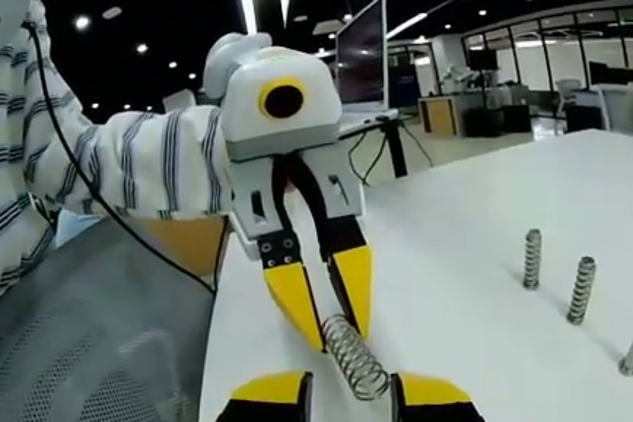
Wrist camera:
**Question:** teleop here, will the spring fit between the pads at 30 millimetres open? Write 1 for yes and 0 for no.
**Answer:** 1

